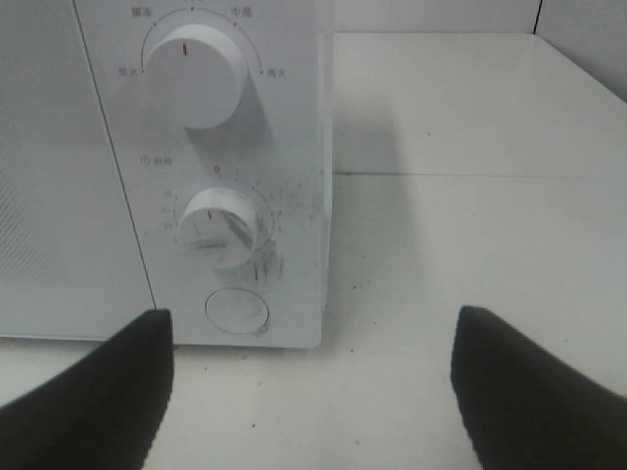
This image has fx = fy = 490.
Checking alignment with the dial at [193, 79]: does the arm go left or right? Answer in a sentence.
Relative to the end effector, the dial at [193, 79] falls on the left.
Distance of the dial at [193, 79] from the lens? Answer in a sentence.
From the viewpoint of this photo, the dial at [193, 79] is 19 centimetres away.
As viewed from the wrist camera, by how much is the dial at [193, 79] above or below the gripper's line? Answer in a sentence.
Relative to where the jaws point in the wrist view, the dial at [193, 79] is 5 centimetres up.
